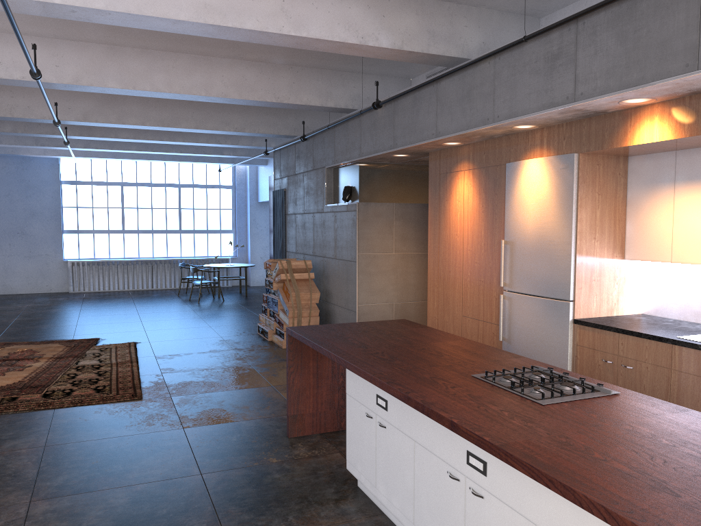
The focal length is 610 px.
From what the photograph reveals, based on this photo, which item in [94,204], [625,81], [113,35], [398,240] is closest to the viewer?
[625,81]

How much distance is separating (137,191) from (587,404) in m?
16.3

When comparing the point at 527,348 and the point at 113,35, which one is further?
the point at 113,35

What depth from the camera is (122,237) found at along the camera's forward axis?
16974 mm

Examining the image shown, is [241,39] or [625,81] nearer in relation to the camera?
[625,81]

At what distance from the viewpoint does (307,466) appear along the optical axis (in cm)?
463

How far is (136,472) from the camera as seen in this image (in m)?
4.51

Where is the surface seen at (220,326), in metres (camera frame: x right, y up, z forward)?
(-2.81, -0.91, 10.97)

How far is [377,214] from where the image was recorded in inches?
329

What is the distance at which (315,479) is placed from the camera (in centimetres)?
440

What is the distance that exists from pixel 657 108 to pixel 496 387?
248cm

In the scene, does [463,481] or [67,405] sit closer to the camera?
[463,481]

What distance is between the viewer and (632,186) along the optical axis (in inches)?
206

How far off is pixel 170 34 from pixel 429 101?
3051 millimetres

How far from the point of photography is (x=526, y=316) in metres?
5.64

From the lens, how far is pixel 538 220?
5446 mm

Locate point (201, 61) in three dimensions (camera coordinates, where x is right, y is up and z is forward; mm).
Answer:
(-2217, 2715, 7683)

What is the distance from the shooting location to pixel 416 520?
334cm

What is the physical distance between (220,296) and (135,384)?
8788 millimetres

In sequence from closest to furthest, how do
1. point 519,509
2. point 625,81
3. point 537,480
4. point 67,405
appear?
point 537,480, point 519,509, point 625,81, point 67,405

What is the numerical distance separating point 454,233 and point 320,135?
11.9 ft

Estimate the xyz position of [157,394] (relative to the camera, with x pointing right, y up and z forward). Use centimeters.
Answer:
(-236, -128, 656)

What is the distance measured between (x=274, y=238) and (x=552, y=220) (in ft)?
25.2
